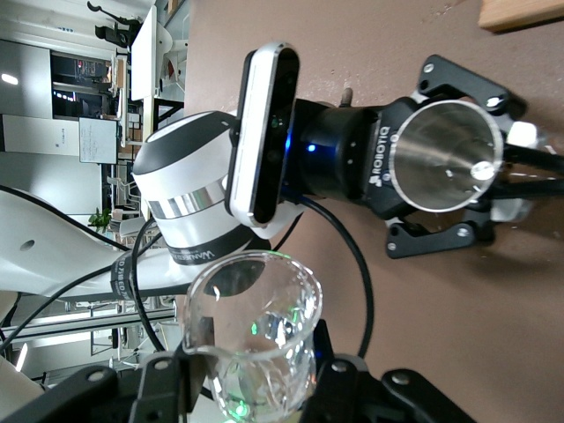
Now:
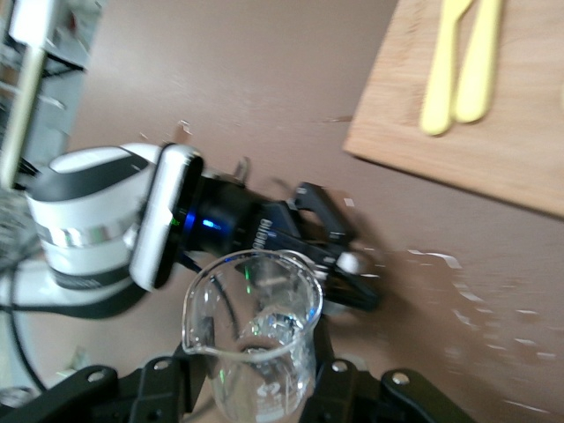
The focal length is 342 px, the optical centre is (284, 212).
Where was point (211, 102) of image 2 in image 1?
hidden
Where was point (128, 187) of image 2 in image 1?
[222, 143]
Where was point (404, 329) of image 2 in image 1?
out of view
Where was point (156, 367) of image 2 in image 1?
on the gripper
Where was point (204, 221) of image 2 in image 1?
[307, 147]
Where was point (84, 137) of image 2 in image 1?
hidden
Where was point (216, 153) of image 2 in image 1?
hidden
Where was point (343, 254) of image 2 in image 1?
[514, 126]
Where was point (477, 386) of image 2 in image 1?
out of view
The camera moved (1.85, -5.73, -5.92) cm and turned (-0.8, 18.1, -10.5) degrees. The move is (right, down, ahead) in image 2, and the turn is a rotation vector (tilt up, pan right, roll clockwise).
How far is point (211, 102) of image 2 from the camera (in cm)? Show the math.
Match in image 1: hidden, so can't triangulate
Estimated depth ≈ 54.4 cm
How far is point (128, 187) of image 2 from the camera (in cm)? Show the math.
Match in image 1: (222, 143)
Lens distortion: small
Corrected for the turn = (222, 143) rotated by (0.8, -18.1, 10.5) degrees = (116, 108)
Disparity in y = 108 - 187 = -79 px
Pixels from centre = 108 - 212 = -104 px
Depth = (focal length · move down - pixels from centre · move ahead) / disparity = (342 · (-5.73) - (-104) · (-5.92)) / (-79) = (-1959.66 - 615.68) / (-79) = -2575.34 / (-79) = 32.6 cm
